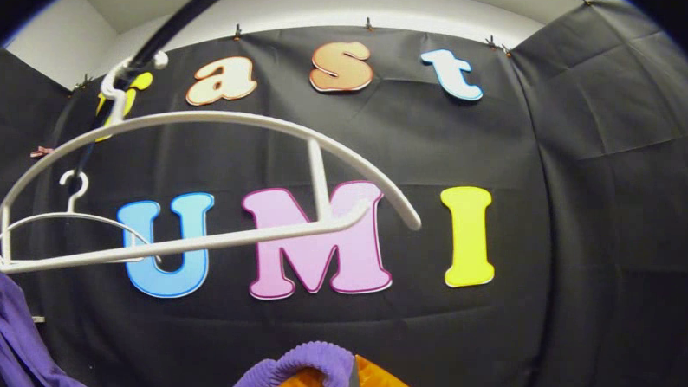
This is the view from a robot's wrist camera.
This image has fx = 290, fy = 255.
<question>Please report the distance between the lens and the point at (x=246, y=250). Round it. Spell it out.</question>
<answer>sixty-three centimetres</answer>
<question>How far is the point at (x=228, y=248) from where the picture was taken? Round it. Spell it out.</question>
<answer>sixty-three centimetres</answer>
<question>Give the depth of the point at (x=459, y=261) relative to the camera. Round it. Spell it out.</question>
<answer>sixty-seven centimetres</answer>
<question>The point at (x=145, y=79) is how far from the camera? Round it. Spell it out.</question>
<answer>seventy-six centimetres</answer>
